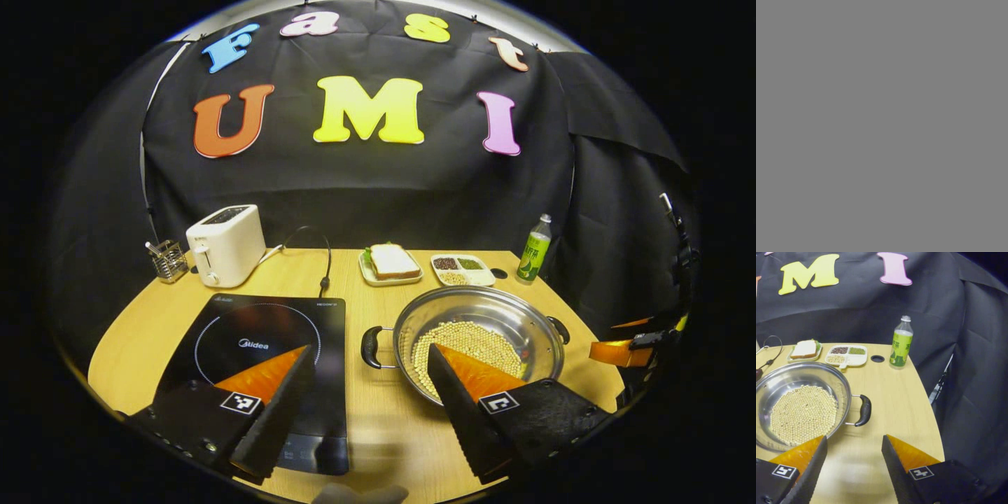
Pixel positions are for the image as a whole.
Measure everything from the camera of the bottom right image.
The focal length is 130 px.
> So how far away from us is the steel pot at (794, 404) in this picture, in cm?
29.2cm
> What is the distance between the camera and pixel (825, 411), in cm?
29.5cm
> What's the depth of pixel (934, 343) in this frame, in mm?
775mm
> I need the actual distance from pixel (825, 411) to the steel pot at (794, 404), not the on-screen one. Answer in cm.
9.7cm
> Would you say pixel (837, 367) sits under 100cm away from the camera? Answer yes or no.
yes
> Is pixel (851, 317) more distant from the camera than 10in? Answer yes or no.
yes
